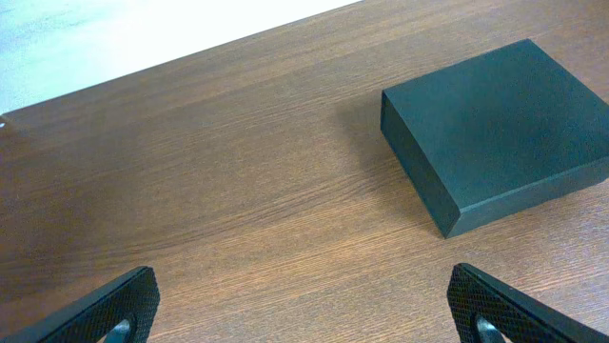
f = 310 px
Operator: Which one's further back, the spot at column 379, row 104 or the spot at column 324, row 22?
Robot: The spot at column 324, row 22
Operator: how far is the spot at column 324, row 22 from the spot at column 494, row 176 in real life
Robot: 46.1 cm
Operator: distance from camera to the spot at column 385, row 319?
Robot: 33.6 cm
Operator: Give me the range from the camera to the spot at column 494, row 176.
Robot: 30.9 cm
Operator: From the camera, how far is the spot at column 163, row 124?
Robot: 54.9 cm
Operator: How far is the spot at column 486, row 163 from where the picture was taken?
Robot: 31.8 cm
